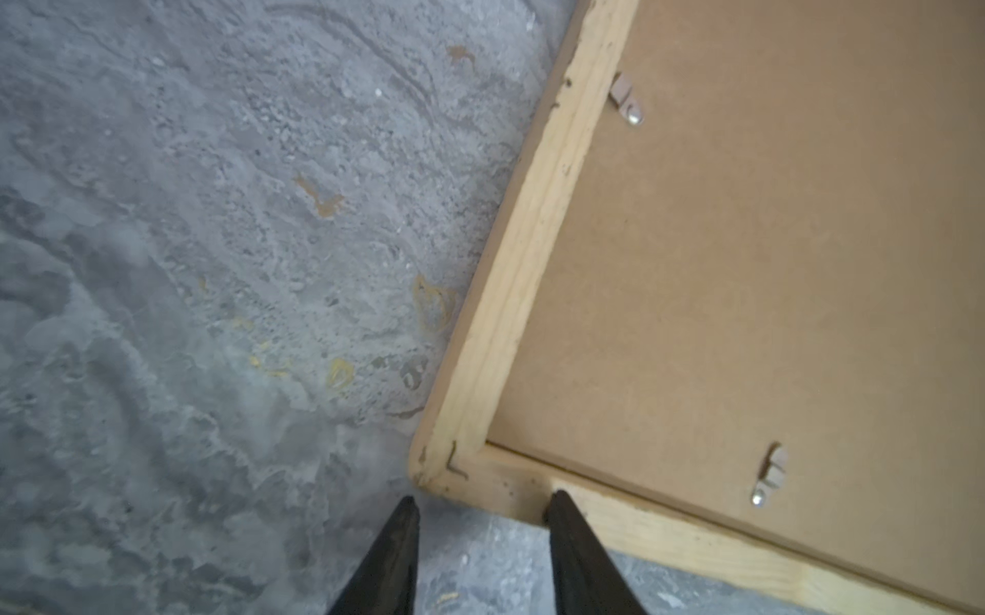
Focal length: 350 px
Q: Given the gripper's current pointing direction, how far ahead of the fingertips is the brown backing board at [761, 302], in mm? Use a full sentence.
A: The remaining forward travel before the fingers are even with the brown backing board at [761, 302] is 61 mm.
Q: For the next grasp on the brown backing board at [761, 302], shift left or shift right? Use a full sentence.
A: To line up with the brown backing board at [761, 302], the gripper must shift right.
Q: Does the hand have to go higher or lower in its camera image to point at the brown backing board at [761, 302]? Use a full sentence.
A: Seen from the hand camera, aiming at the brown backing board at [761, 302] calls for a shift up.
